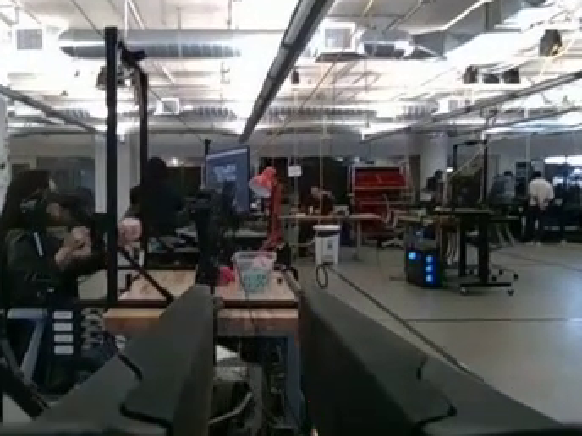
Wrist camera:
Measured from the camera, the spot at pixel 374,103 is 619.5 cm away.
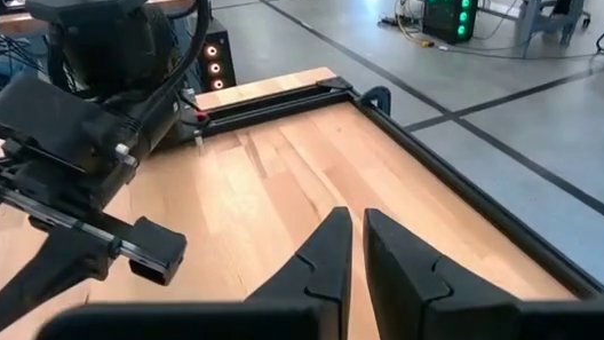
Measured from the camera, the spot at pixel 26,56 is 168.3 cm away.
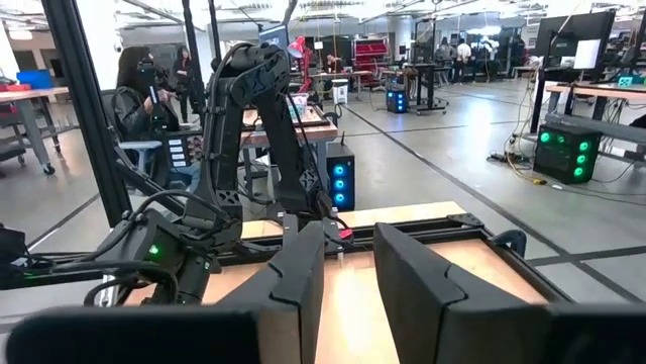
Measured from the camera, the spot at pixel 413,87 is 626.0 cm away.
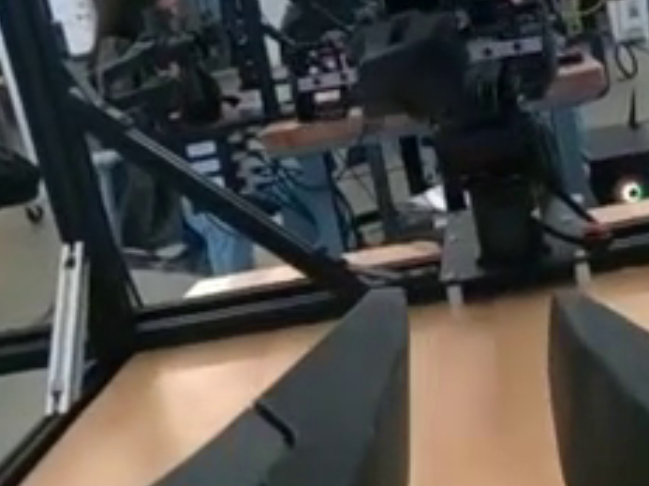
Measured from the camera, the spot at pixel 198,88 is 220.9 cm away.
